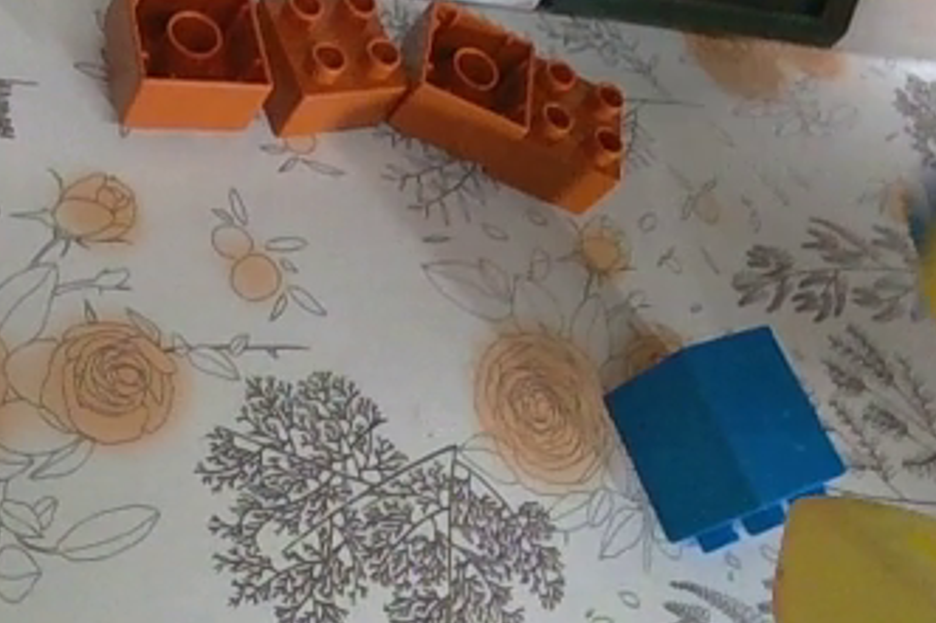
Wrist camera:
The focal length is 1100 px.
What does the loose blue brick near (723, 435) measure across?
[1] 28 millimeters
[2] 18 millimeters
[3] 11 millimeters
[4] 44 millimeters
4
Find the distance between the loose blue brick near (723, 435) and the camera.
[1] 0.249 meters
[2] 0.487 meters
1
